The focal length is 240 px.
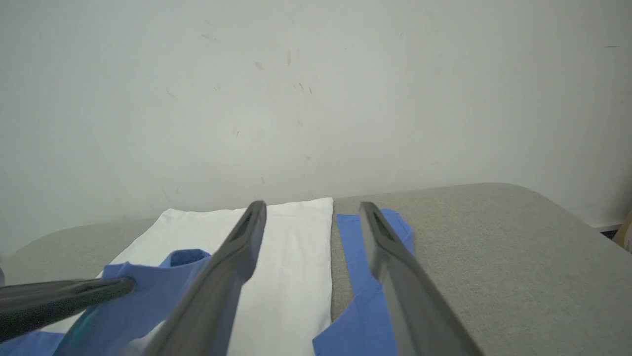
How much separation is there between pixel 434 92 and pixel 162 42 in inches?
21.96

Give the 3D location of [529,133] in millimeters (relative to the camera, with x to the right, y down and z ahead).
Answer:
(512, -153, 569)

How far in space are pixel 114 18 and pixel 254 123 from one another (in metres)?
0.31

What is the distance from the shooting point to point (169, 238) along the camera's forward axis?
0.44m

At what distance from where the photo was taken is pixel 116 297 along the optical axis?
0.17 meters

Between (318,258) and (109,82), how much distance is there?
55.6 cm

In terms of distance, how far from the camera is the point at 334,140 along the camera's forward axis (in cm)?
56.3

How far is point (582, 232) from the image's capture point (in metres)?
0.33

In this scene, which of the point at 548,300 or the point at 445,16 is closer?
the point at 548,300

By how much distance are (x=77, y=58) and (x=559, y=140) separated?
1.10 m

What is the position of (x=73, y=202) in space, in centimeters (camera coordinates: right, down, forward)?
(-63.7, 1.5, 61.7)

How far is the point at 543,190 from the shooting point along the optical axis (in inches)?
25.51

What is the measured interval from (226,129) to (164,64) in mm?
167

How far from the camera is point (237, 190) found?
61.7cm

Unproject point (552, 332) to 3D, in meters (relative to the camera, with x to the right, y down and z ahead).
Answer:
(0.225, 0.128, 0.219)

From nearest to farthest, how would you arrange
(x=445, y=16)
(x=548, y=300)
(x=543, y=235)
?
(x=548, y=300) → (x=543, y=235) → (x=445, y=16)

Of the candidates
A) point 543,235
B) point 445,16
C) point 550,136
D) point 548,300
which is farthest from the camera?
point 550,136

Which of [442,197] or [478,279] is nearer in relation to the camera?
[478,279]

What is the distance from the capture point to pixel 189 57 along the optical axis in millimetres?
472

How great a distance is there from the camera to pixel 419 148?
57.7 centimetres

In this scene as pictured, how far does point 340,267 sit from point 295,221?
5.49 inches

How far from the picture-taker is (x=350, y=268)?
317 millimetres

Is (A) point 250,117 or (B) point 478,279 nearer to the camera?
(B) point 478,279
